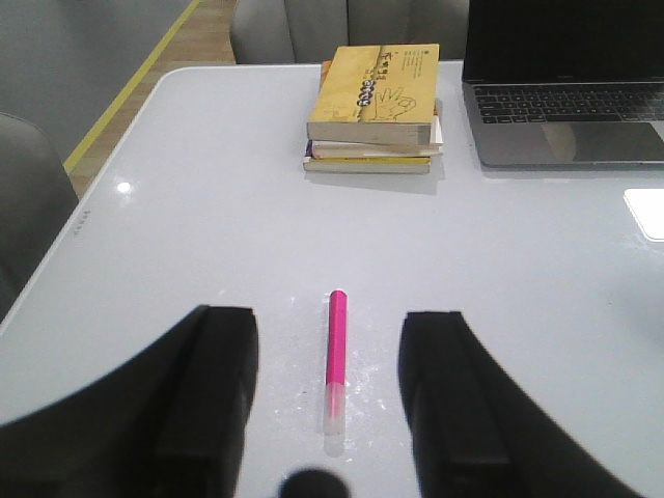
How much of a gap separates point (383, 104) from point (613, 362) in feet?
1.192

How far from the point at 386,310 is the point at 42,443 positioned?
415 millimetres

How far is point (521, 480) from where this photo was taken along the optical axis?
6.6 cm

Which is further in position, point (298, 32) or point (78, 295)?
point (298, 32)

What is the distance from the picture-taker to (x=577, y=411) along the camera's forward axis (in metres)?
0.388

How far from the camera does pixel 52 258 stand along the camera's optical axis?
0.536 metres

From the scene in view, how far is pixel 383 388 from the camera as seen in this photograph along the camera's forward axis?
1.344ft

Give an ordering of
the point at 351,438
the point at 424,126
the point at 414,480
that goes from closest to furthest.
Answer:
the point at 414,480, the point at 351,438, the point at 424,126

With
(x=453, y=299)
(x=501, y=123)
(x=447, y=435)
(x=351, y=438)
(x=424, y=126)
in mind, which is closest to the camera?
(x=447, y=435)

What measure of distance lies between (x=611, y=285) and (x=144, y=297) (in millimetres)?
439

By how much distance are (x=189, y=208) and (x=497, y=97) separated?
45.0cm

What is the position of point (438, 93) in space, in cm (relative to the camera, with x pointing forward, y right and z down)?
(75.7, 15.6, -19.6)

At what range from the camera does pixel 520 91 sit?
72.9cm

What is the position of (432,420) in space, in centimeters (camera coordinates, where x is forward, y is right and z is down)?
(8.2, 1.6, 3.1)

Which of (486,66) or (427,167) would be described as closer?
(427,167)

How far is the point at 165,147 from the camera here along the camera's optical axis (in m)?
0.680

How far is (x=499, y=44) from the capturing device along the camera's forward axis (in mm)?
726

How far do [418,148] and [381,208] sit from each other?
89 mm

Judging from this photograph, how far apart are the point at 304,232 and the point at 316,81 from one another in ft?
1.133

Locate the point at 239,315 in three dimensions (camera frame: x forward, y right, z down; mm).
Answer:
(111, -20, 20)

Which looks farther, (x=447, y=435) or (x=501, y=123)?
(x=501, y=123)

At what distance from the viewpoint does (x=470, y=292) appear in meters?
0.478

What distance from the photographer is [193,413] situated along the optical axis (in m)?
0.082
